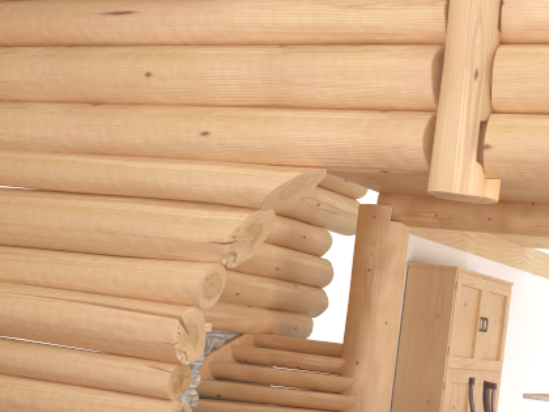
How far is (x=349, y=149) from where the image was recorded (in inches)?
331

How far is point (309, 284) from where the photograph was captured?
13.3m

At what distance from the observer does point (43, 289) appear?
31.9ft

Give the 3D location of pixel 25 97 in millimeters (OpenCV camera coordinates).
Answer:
(-2117, -913, 10187)

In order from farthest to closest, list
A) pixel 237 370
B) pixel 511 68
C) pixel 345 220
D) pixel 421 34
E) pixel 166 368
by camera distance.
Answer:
pixel 345 220 > pixel 237 370 > pixel 166 368 > pixel 421 34 > pixel 511 68

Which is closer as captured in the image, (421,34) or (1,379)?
(421,34)

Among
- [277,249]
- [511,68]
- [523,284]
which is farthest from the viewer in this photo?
[523,284]

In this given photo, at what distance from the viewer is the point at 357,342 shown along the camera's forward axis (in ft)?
38.5

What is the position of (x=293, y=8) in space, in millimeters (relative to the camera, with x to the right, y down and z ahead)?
(149, -1471, 8878)

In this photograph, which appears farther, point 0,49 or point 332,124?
point 0,49

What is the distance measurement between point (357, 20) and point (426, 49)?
620 millimetres

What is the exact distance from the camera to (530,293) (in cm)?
1627

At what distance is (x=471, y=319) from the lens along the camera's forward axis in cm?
1278

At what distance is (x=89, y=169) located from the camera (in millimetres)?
9614

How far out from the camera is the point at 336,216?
13542 mm

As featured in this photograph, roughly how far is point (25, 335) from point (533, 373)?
9226mm

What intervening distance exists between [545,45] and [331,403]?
498 cm

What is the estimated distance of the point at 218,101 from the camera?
30.0 feet

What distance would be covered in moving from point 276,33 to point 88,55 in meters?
1.72

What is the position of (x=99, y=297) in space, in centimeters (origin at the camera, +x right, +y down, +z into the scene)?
(-140, 74, 940)

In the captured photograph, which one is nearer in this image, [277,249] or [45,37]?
[45,37]

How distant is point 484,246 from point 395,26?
21.7ft

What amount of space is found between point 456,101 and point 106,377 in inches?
139
